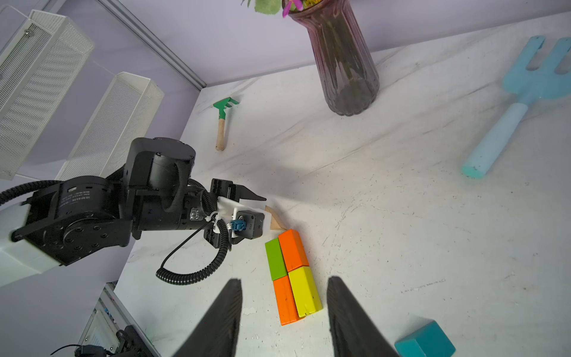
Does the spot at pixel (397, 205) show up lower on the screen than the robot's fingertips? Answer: No.
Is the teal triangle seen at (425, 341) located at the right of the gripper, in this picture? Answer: yes
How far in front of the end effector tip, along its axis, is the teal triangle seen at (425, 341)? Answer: For the fingertips to be even with the teal triangle seen at (425, 341), the arm must advance 64 mm.
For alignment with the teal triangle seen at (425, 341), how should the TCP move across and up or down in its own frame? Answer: The in-plane displacement from the gripper axis to the teal triangle seen at (425, 341) amounts to 164 mm to the right and 175 mm down.
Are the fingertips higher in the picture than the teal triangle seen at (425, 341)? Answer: Yes.
